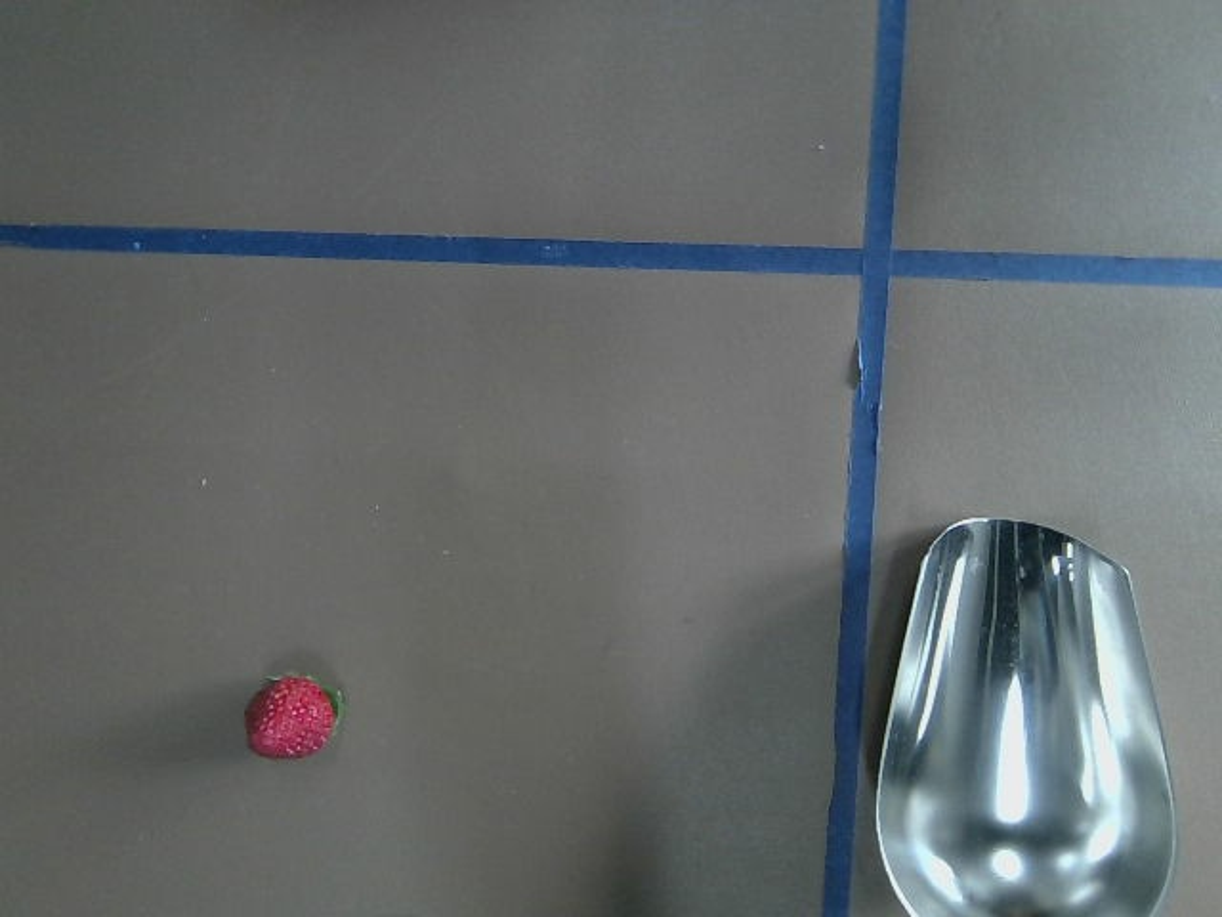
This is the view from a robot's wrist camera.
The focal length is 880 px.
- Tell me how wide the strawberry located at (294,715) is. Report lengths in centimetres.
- 3.2 cm
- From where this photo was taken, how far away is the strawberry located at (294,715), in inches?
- 12.9 in
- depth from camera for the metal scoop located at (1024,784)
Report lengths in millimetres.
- 309 mm
